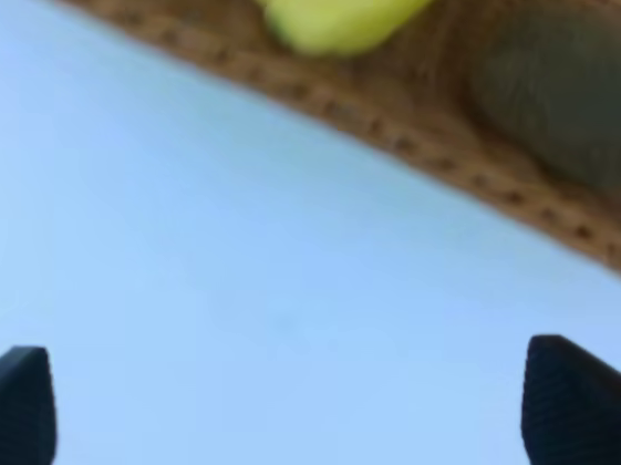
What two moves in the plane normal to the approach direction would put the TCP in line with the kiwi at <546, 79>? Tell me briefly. 10.5 centimetres to the right and 1.9 centimetres up, roughly.
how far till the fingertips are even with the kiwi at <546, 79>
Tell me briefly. Roughly 14.8 centimetres ahead of the tips.
